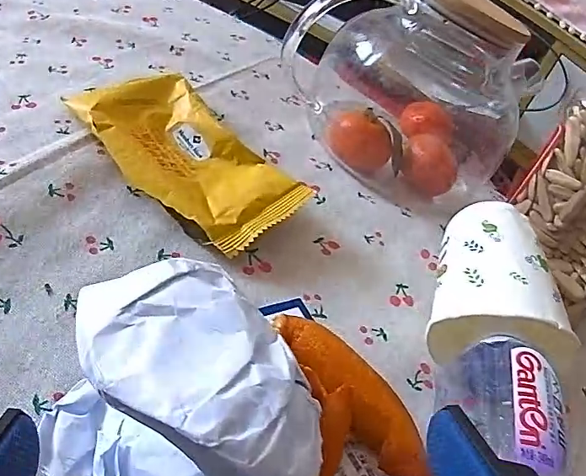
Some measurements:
The straight-line distance between the surface at column 342, row 458 and the surface at column 135, row 296 is 9.1 cm.
Of the surface at column 88, row 272 and the surface at column 284, row 220, the more remote from the camera is the surface at column 284, row 220.
The scene depth at the surface at column 135, row 296 is 12.1 cm.
